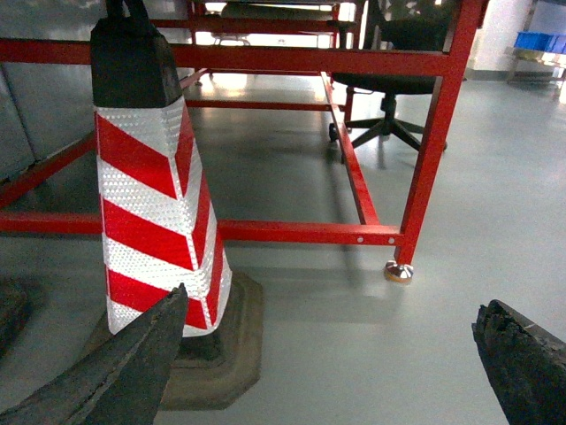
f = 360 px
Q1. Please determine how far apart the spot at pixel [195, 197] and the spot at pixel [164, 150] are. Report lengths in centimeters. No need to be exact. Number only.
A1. 11

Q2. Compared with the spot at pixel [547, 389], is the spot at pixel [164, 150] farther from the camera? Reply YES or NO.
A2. YES.

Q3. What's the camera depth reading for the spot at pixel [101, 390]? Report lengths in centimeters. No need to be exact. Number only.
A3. 7

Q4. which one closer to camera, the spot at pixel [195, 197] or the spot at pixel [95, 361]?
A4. spot at pixel [95, 361]

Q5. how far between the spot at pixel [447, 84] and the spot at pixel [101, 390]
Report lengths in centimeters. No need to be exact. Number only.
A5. 77

